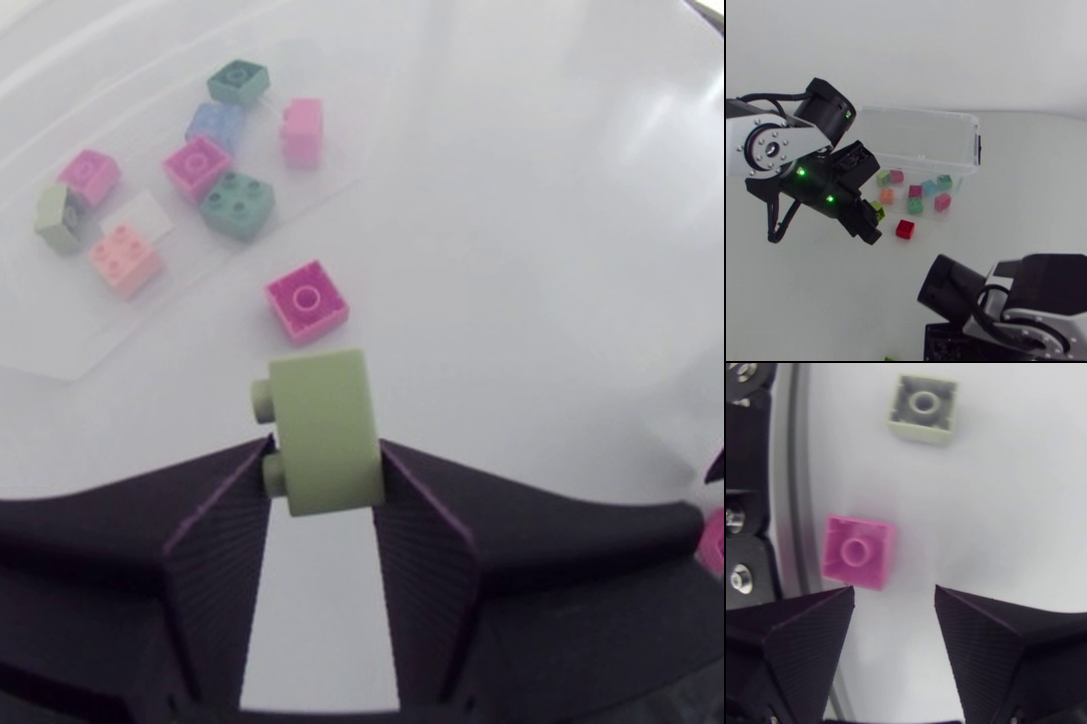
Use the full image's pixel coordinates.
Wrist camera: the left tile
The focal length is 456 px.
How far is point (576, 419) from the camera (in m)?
0.224
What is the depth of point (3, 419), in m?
0.227
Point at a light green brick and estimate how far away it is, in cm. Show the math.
Location: (320, 431)
Opposite edges: (305, 356), (329, 511)
Span in the image = sqrt((329 - 305)**2 + (511 - 356)**2) = 157 px
Physical span ~ 3.2 cm
Distance = focal length * physical span / span in the image = 456 * 3.2 / 157 = 9.3 cm
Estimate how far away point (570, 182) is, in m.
0.278
